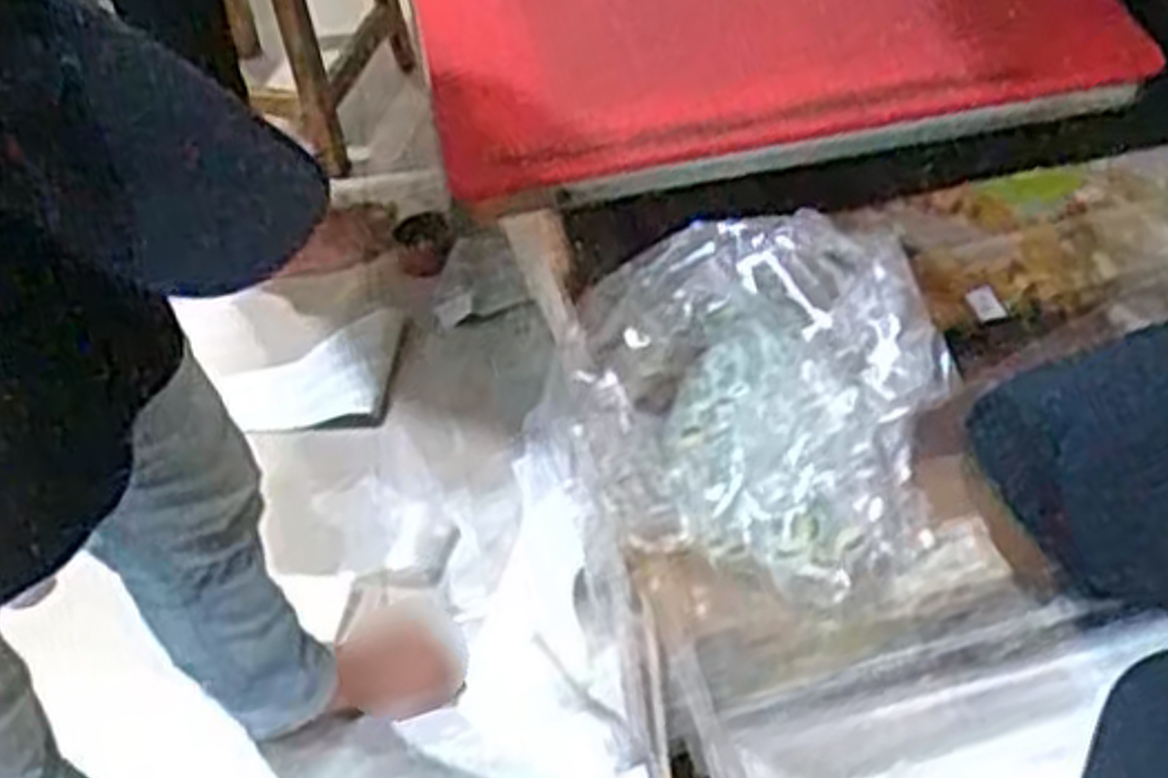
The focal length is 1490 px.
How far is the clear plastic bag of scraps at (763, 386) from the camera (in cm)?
71.1
